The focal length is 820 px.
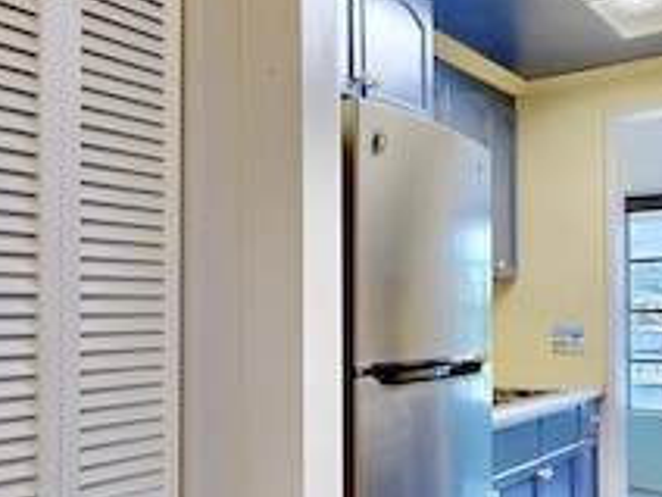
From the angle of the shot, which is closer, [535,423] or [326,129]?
[326,129]

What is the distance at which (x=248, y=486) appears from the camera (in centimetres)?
145

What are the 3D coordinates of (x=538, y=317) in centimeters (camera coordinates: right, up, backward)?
(84, -32, -405)

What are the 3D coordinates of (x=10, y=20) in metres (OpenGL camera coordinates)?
(-0.43, 0.31, -1.05)

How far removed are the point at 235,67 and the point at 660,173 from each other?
193 inches

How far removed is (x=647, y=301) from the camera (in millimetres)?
6442

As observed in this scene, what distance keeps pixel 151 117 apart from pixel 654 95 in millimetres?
2956

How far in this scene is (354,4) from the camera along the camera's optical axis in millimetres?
1970

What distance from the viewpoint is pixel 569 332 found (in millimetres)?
3961

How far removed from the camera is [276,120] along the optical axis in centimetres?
146

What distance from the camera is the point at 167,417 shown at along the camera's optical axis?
1309 millimetres

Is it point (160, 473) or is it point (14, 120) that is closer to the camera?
point (14, 120)

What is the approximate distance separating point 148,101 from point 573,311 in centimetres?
299

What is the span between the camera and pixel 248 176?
1478 millimetres

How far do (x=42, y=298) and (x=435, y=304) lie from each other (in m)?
1.06

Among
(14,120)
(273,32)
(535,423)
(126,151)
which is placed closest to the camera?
(14,120)

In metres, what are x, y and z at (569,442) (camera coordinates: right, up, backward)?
(0.84, -0.74, -3.46)

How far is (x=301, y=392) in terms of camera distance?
142cm

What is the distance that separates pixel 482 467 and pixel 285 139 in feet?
3.73

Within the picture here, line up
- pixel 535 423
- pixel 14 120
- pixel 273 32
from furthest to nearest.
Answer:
pixel 535 423 → pixel 273 32 → pixel 14 120

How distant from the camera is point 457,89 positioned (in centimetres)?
351

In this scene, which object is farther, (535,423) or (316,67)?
(535,423)

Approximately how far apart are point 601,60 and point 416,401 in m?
2.33
